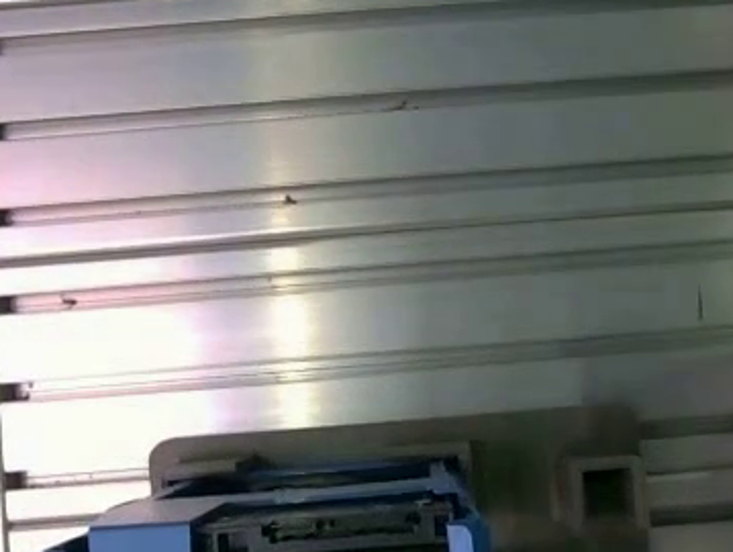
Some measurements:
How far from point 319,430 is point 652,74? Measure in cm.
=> 22.5 cm.
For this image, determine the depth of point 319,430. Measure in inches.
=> 14.3 in.
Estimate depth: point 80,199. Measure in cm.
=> 38.9 cm.
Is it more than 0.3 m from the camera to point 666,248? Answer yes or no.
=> Yes.
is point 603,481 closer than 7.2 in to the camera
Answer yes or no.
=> No.
